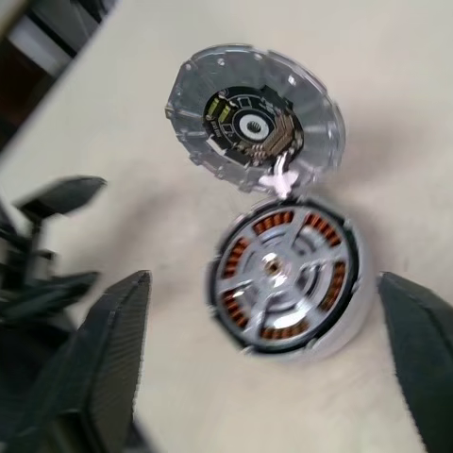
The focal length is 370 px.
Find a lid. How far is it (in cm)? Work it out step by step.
Pixel: (252, 117)
Opposite edges: (176, 80), (339, 161)
Apparent size = sqrt((339 - 176)**2 + (161 - 80)**2) = 182 px
Actual size ~ 8.9 cm
Depth = focal length * actual size / apparent size = 370 * 8.9 / 182 = 18.1 cm
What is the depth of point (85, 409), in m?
0.061
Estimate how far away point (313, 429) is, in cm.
17.2
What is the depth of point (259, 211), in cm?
20.7
